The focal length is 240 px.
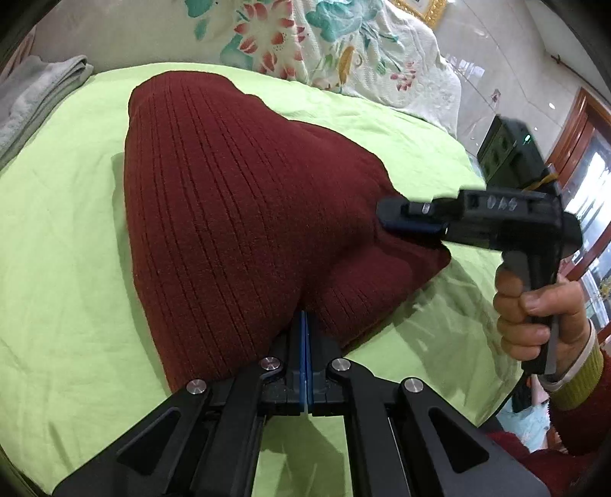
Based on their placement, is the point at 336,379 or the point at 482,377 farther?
the point at 482,377

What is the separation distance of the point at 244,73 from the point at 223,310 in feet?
1.714

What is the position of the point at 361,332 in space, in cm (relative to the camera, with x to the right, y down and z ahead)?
(3.6, 4.5, 13.4)

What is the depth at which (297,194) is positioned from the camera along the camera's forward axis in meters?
0.105

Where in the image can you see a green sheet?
(68, 237)

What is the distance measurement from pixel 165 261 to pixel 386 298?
0.125 m

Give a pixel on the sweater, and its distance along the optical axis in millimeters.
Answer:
[214,213], 88 millimeters

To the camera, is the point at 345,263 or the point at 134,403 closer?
the point at 134,403

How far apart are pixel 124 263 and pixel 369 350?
0.553 feet

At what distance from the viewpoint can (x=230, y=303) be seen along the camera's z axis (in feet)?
0.278

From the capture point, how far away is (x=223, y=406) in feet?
0.193

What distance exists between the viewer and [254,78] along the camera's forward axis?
0.390m

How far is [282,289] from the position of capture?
9.8 cm

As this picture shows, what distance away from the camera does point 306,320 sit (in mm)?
105

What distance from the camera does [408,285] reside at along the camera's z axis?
160 millimetres

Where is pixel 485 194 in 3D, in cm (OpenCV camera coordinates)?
(11.3, -3.8, 10.8)

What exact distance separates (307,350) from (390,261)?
0.104m

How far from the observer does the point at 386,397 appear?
0.203 ft

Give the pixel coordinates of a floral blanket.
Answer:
(343,46)
